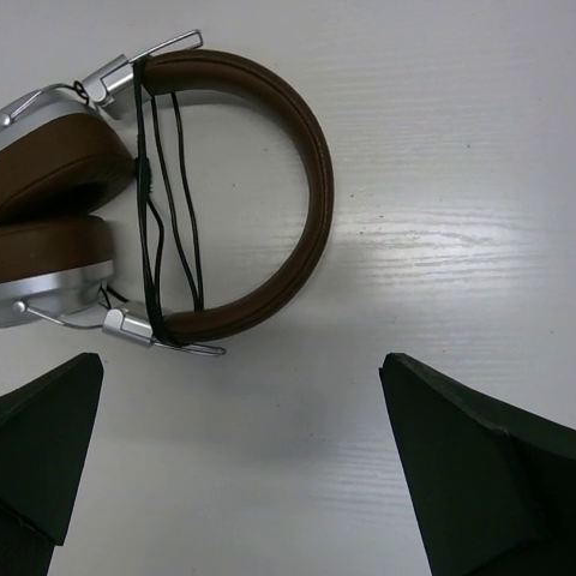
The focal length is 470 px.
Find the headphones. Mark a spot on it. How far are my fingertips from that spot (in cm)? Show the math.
Where the fingertips would meet: pixel (241, 362), depth ≈ 14.9 cm
Headphones: pixel (51, 161), depth ≈ 20.6 cm
Ahead = object depth - fingertip depth = 20.6 - 14.9 = 5.7 cm
Right of the fingertips ≈ -8.5 cm
Down from the fingertips ≈ -8.0 cm
Straight-line distance = sqrt(ahead^2 + right^2 + down^2) = sqrt(5.7^2 + (-8.5)^2 + (-8.0)^2) = 13.0 cm
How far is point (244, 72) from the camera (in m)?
0.215
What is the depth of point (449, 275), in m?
0.241
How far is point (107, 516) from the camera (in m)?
0.286
